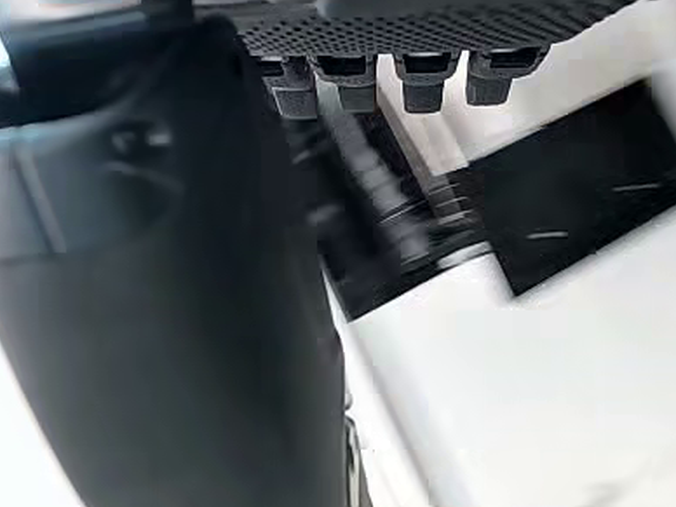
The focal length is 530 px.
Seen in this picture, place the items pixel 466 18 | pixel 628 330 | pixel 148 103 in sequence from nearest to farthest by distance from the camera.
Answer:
pixel 148 103, pixel 466 18, pixel 628 330

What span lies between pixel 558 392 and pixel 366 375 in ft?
0.985

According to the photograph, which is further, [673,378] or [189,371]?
[673,378]

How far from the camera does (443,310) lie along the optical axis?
0.768 meters

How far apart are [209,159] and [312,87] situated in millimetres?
80

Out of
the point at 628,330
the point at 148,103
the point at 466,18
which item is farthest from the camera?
the point at 628,330

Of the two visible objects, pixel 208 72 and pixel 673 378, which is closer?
pixel 208 72

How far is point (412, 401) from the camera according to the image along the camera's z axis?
76.4cm

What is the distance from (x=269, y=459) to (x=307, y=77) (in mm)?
83

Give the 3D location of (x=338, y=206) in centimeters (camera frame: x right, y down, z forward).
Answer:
(0.2, -6.7, 74.8)

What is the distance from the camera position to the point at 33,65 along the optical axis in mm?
50

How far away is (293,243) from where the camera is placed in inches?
2.59

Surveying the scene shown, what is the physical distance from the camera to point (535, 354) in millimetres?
789

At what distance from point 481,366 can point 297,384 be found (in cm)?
75.9

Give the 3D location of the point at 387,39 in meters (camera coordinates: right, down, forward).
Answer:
(0.008, -0.035, 0.083)

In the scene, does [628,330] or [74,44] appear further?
[628,330]

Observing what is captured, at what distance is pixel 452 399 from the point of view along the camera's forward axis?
2.534 ft

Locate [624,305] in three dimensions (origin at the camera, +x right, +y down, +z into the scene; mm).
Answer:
(452, 83, 807)

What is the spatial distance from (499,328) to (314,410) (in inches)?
29.79

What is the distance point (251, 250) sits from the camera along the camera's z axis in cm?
5.7

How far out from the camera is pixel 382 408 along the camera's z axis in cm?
74.6

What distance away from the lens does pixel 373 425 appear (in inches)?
28.89

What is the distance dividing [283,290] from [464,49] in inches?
2.17
